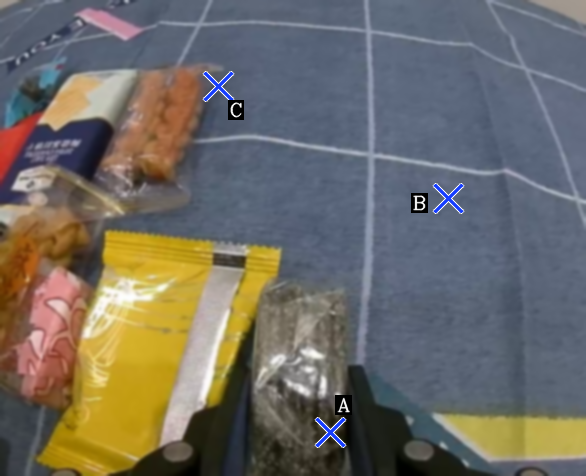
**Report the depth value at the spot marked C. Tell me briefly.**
Looks like 22.0 cm.

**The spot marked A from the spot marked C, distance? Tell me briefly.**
Around 19.9 cm, point to point.

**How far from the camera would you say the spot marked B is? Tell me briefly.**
About 17.6 cm.

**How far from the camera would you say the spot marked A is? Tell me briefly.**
9.3 cm from the camera.

